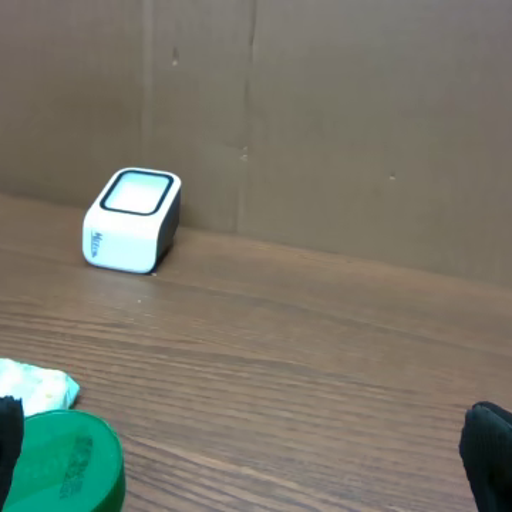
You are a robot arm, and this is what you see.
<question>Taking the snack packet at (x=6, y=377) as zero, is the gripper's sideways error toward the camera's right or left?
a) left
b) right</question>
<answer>b</answer>
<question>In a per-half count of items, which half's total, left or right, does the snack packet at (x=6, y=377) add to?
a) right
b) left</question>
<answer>b</answer>
